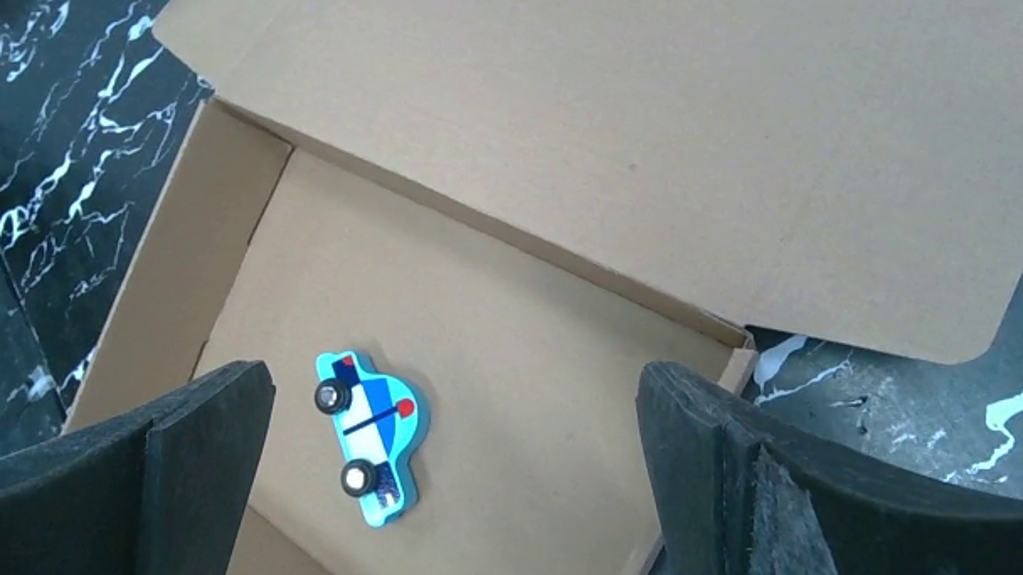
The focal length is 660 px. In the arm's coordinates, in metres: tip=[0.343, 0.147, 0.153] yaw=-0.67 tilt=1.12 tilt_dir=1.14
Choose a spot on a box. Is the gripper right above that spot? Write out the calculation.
Box: at (524, 147)
Spot straight below the gripper: (601, 396)
Offset right in the image ≈ -0.011 m
Offset up in the image ≈ 0.088 m
Image right, in the arm's axes = (cos(yaw), sin(yaw)) = (cos(-0.67), sin(-0.67)) = (0.784, -0.621)
Image up, in the arm's axes = (-sin(yaw), cos(yaw)) = (0.621, 0.784)
Move = offset right × image right + offset up × image up = -0.011 × (0.784, -0.621) + 0.088 × (0.621, 0.784) = (0.046, 0.076) m
Target = tip + move = (0.343, 0.147) + (0.046, 0.076) = (0.389, 0.223) m
Distance to move = √(0.046² + 0.076²) = 0.089 m
Lined up (within 0.02 m)? 0.089 ≥ 0.02, so no
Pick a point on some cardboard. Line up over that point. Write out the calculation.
Cardboard: at (744, 105)
Spot straight below the gripper: (601, 396)
Offset right in the image ≈ 0.064 m
Offset up in the image ≈ 0.094 m
Image right, in the arm's axes = (cos(yaw), sin(yaw)) = (cos(-0.67), sin(-0.67)) = (0.784, -0.621)
Image up, in the arm's axes = (-sin(yaw), cos(yaw)) = (0.621, 0.784)
Move = offset right × image right + offset up × image up = 0.064 × (0.784, -0.621) + 0.094 × (0.621, 0.784) = (0.109, 0.034) m
Target = tip + move = (0.343, 0.147) + (0.109, 0.034) = (0.452, 0.181) m
Distance to move = √(0.109² + 0.034²) = 0.114 m
Lined up before moving (within 0.02 m)? 0.114 ≥ 0.02, so no
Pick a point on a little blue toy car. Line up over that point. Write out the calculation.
Little blue toy car: at (377, 416)
Spot straight below the gripper: (601, 396)
Offset right in the image ≈ -0.097 m
Offset up in the image ≈ -0.007 m
Image right, in the arm's axes = (cos(yaw), sin(yaw)) = (cos(-0.67), sin(-0.67)) = (0.784, -0.621)
Image up, in the arm's axes = (-sin(yaw), cos(yaw)) = (0.621, 0.784)
Move = offset right × image right + offset up × image up = -0.097 × (0.784, -0.621) + (-0.007) × (0.621, 0.784) = (-0.080, 0.055) m
Target = tip + move = (0.343, 0.147) + (-0.080, 0.055) = (0.263, 0.202) m
Distance to move = √((-0.080)² + 0.055²) = 0.097 m
Lined up before moving (within 0.02 m)? 0.097 ≥ 0.02, so no
